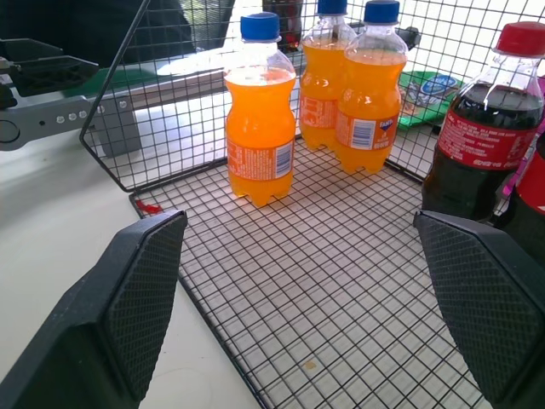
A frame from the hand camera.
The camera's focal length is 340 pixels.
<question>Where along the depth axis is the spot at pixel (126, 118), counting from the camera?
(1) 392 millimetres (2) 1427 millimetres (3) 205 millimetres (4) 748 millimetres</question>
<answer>1</answer>
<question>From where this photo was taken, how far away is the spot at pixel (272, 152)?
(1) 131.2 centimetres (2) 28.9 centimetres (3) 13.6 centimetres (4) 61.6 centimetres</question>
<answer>2</answer>
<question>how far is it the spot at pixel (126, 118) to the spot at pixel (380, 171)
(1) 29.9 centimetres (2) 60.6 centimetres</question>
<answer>1</answer>
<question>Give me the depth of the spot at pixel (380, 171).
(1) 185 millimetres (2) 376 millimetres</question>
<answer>2</answer>
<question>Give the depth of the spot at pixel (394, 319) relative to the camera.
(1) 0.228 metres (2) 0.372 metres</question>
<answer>1</answer>
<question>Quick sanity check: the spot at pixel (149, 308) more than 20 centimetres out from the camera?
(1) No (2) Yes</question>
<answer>1</answer>
